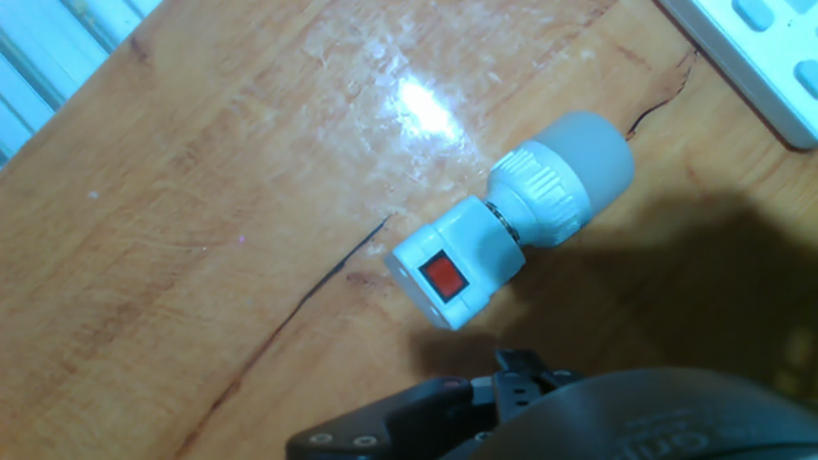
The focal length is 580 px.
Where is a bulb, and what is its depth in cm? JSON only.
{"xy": [557, 179], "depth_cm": 25.1}
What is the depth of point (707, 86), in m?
0.295
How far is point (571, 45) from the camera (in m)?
0.298
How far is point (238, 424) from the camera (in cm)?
32.8
